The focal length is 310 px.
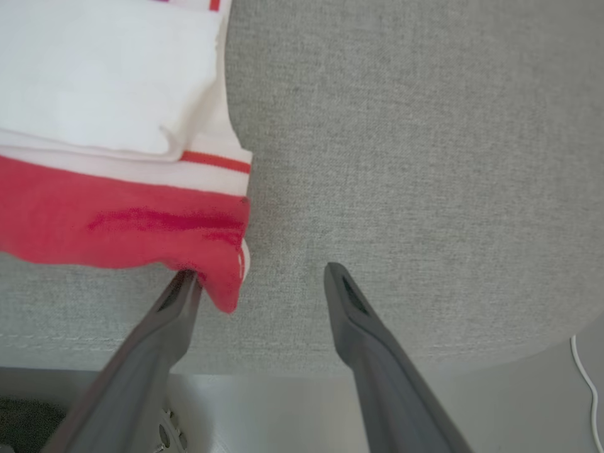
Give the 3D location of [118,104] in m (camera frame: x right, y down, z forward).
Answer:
(-0.054, -0.036, 0.086)

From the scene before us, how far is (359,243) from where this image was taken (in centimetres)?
13.6

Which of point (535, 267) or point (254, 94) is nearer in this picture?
point (254, 94)

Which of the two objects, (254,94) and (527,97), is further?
(527,97)

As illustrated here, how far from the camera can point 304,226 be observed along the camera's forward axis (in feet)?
0.425

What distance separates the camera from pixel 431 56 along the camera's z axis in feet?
0.462

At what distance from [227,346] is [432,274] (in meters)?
0.097

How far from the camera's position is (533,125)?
0.158 meters

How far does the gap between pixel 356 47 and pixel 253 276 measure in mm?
104

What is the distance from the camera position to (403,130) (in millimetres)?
137

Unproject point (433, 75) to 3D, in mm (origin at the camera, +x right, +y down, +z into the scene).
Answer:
(57, -66, 141)

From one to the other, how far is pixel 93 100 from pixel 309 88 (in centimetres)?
7.8

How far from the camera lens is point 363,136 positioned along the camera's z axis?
0.132 metres

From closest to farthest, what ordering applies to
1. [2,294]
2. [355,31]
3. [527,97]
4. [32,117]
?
[32,117] < [2,294] < [355,31] < [527,97]

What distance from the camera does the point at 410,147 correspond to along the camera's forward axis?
0.139m

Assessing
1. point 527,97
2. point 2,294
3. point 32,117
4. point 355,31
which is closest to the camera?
point 32,117

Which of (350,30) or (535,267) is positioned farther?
(535,267)

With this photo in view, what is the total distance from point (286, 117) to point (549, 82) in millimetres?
138

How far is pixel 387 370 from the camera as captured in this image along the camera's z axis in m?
0.071

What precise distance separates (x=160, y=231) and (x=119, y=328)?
0.050 meters

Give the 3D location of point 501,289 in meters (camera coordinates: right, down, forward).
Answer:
(0.096, 0.031, 0.160)

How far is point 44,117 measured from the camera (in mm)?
81

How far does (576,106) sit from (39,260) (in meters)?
0.250
